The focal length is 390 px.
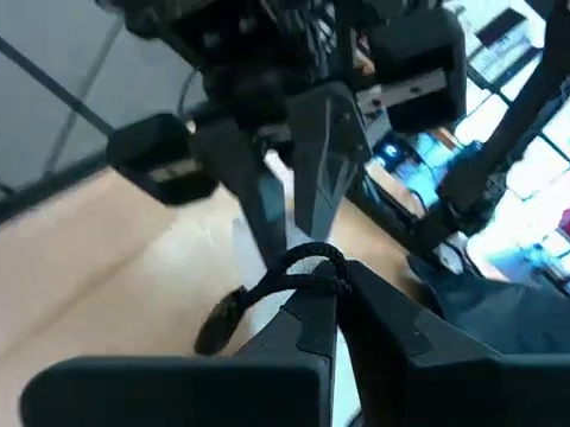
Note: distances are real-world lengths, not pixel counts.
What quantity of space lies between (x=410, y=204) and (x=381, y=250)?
15.9 centimetres

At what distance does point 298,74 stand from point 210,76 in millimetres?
47

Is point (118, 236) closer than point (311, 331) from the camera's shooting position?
No

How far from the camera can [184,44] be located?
186mm

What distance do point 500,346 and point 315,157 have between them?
1.445 feet

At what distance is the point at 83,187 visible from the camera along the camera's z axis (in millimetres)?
333

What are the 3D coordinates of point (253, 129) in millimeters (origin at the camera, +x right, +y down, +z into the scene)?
(-16, -43, 199)

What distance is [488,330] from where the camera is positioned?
462mm

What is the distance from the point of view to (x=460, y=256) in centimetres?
59.0

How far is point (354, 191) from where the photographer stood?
1.853ft

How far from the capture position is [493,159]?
1.564ft

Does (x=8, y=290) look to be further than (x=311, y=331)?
Yes

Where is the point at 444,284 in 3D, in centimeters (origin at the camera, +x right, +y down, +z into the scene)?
(20.2, 8.9, 47.0)

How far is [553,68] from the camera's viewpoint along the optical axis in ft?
1.222

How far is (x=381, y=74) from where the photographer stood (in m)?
0.181

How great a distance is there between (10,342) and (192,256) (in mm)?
144

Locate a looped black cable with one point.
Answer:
(292,272)

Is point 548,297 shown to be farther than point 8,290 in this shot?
Yes
